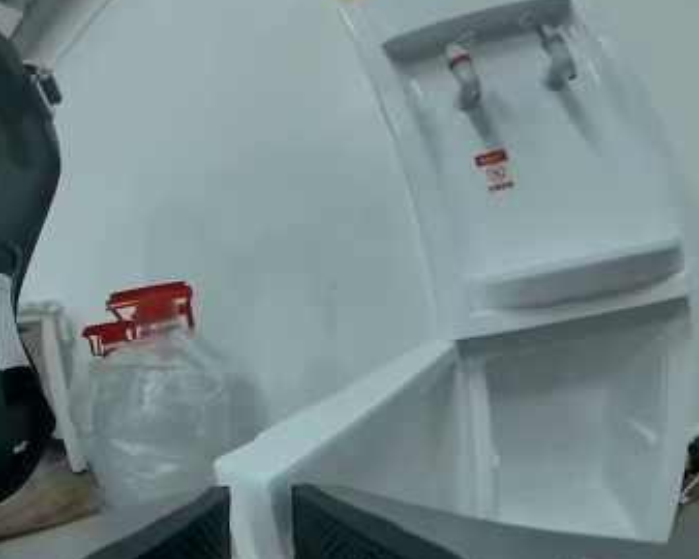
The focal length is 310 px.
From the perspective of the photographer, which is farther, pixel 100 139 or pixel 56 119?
pixel 56 119

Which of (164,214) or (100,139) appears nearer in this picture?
(164,214)

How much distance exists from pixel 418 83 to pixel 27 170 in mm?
695

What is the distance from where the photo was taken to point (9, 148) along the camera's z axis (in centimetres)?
33.4

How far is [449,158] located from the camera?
0.353m

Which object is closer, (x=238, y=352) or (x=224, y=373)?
(x=224, y=373)

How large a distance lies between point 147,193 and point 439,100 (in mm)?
870

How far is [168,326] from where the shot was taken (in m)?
0.349

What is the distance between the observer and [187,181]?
2.607 feet

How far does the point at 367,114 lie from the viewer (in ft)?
2.176

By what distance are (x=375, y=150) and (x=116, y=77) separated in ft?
3.630

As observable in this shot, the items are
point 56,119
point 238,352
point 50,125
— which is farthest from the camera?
point 56,119

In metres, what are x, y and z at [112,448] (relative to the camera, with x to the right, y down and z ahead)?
(-0.249, 0.180, 0.237)

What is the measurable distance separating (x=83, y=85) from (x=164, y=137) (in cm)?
78.7

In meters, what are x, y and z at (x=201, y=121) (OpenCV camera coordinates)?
(-0.386, -0.466, 0.787)

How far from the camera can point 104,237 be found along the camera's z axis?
0.901 metres

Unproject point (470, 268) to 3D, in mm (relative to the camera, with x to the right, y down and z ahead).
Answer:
(124, -13, 331)

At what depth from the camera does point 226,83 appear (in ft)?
2.521

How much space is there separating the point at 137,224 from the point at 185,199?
223 mm

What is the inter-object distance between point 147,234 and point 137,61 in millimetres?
714

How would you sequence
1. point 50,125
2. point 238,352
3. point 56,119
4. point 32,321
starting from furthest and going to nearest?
point 56,119 → point 32,321 → point 238,352 → point 50,125

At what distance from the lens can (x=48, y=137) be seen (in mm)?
442

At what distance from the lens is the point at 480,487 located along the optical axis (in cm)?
33.1
